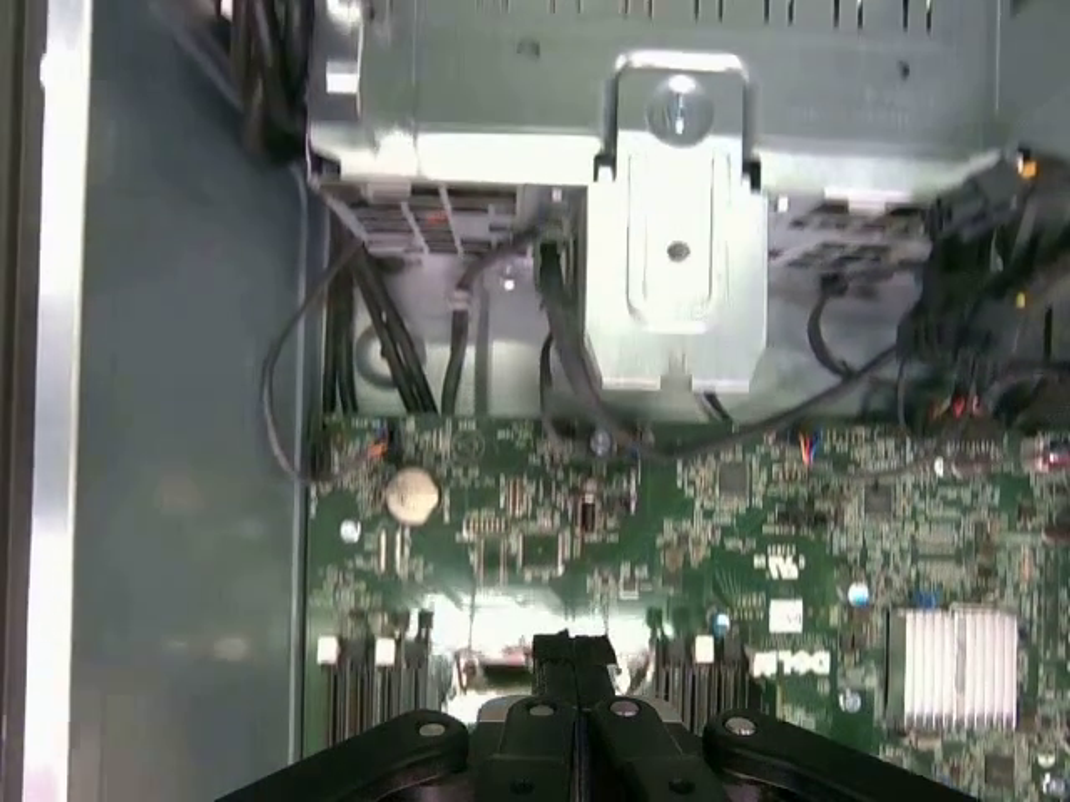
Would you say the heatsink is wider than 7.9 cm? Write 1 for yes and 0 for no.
0
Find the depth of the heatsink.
25.2 cm.
